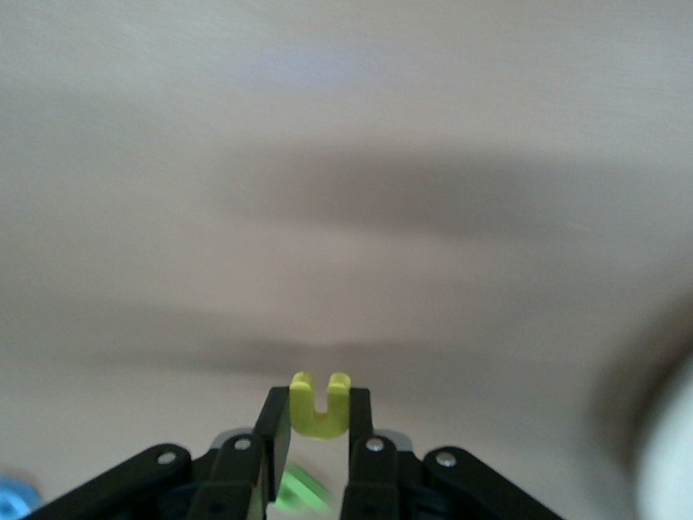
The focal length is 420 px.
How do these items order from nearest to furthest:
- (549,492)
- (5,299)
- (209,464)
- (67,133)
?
(209,464) → (67,133) → (5,299) → (549,492)

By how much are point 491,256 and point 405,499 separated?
0.11 m

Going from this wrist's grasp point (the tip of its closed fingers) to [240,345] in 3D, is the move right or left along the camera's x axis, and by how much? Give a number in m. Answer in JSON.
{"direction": "left", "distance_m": 0.041}

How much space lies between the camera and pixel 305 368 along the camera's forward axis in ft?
0.67

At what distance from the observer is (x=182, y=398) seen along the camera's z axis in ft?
0.69

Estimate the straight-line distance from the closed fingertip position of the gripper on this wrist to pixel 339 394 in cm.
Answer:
1.7

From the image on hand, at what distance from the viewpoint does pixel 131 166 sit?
169 millimetres

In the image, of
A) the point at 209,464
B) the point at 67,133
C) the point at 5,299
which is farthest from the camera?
the point at 5,299

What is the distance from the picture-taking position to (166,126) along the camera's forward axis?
16.4 cm

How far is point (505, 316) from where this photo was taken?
0.20 metres

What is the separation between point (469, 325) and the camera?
19.7cm

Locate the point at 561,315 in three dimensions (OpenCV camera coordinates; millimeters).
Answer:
(99, 25, 195)

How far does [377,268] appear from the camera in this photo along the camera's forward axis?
7.33 inches

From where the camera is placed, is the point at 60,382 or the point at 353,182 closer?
the point at 353,182

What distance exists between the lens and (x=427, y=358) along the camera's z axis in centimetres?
20.3

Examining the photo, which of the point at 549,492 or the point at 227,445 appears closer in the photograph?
the point at 227,445

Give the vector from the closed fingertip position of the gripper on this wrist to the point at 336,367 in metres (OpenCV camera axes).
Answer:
(0.004, -0.008, 0.040)

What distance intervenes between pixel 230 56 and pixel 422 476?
0.507 ft

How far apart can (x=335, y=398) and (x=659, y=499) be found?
17.4cm

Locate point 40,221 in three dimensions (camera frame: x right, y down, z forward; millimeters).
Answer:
(-131, -17, 176)

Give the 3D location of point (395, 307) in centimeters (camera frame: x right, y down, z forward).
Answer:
(2.1, 2.1, 19.3)

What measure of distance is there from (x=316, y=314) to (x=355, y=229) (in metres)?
0.04

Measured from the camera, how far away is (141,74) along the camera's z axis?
0.515 ft

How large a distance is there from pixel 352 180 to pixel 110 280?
0.12m

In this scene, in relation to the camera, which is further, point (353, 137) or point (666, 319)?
point (666, 319)

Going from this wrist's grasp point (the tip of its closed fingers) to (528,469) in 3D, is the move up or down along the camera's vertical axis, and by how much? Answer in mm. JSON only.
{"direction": "down", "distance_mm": 54}

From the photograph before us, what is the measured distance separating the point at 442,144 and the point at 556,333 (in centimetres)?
10.6
